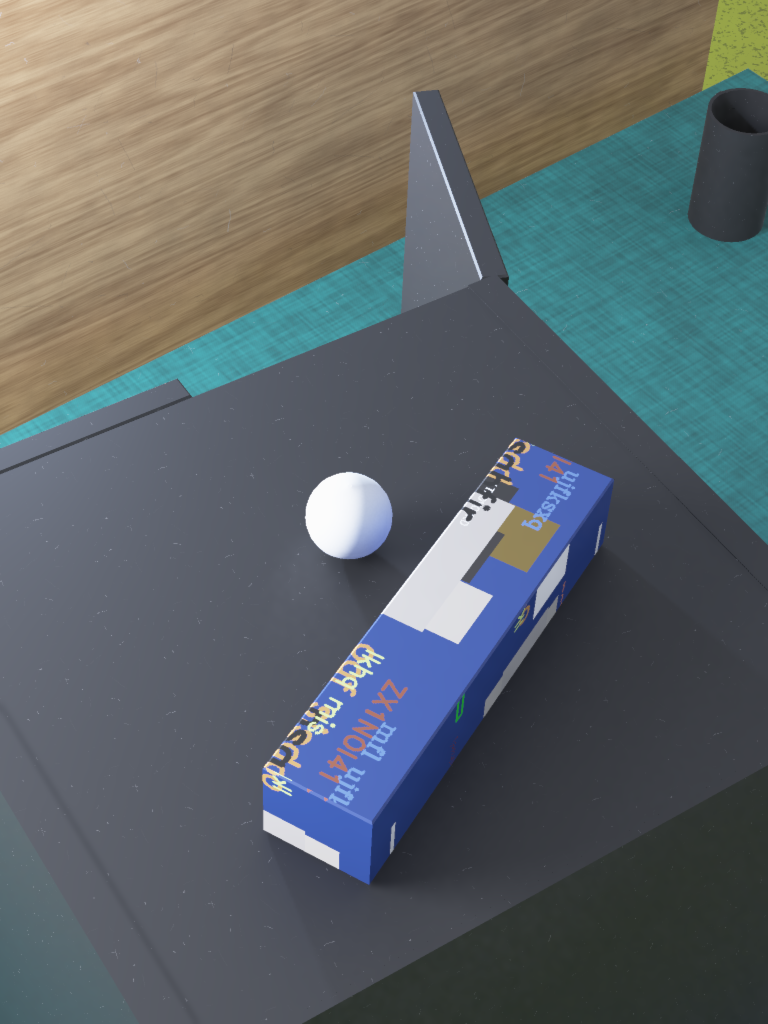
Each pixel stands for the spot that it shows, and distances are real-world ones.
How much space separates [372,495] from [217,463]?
88mm

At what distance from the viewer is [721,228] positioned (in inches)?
66.99

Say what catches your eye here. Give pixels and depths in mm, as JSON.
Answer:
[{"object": "ball", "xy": [349, 516], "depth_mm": 778}, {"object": "box", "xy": [435, 661], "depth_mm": 718}]

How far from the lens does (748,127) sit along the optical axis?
169.6 cm

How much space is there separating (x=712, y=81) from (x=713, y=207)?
1.59 m

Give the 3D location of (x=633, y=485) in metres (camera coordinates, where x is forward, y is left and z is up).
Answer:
(0.838, -0.108, 0.011)

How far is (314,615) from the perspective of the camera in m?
0.78

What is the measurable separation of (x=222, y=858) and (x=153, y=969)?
50 millimetres

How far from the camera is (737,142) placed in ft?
5.36

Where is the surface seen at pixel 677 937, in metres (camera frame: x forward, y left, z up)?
(0.809, -0.122, -0.177)

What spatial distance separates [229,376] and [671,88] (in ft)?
2.08

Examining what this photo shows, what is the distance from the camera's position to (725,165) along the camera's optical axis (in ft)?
5.43

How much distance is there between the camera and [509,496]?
77.6 cm

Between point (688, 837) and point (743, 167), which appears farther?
point (743, 167)

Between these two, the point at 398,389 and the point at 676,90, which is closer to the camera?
the point at 398,389

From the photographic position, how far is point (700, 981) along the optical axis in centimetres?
86.2

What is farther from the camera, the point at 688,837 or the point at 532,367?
the point at 532,367

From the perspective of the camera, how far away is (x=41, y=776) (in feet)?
2.38
